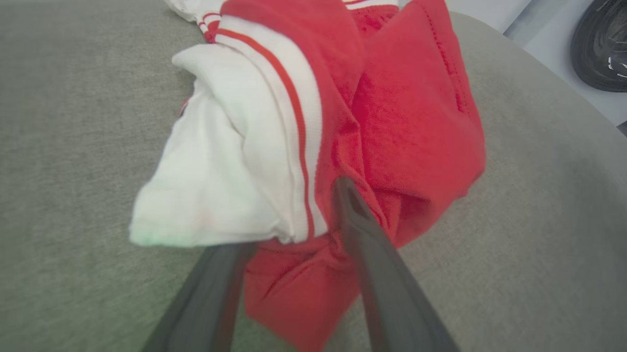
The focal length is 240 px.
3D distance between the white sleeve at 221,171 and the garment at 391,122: 74mm
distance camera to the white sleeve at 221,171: 80mm
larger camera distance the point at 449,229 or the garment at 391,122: the point at 449,229
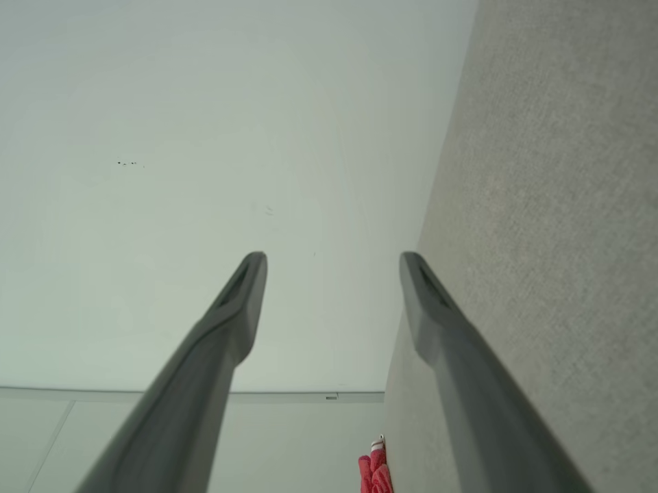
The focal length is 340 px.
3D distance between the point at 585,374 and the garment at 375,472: 581mm
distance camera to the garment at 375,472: 619mm
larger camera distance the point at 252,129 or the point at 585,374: the point at 252,129
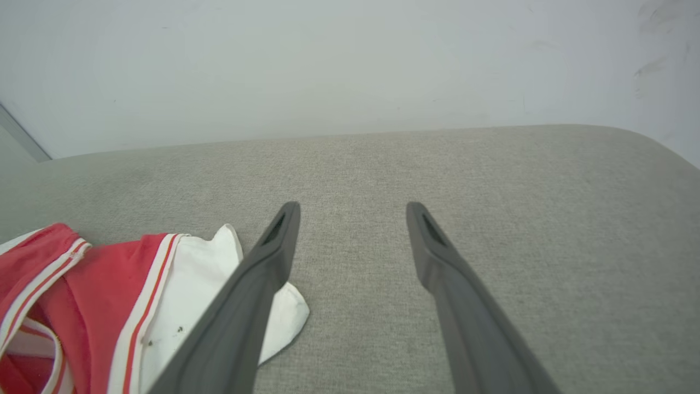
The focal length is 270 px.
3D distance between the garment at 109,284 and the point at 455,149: 366mm
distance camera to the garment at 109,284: 202mm
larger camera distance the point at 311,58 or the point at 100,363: the point at 311,58
